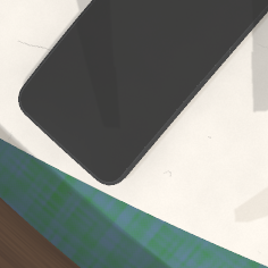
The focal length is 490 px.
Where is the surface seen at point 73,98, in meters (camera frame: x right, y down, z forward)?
(-0.029, -0.017, 0.233)

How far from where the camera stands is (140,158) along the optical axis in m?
0.231

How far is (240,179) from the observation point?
9.08 inches

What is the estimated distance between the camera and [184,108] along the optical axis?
23.2 cm

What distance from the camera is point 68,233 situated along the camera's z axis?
24.9 cm

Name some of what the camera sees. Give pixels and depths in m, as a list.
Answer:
- phone (154, 37): 0.224 m

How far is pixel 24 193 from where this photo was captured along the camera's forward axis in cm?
25.2

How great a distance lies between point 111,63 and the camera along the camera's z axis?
0.229m

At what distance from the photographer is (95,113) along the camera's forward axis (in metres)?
0.232

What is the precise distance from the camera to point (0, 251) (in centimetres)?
21.1
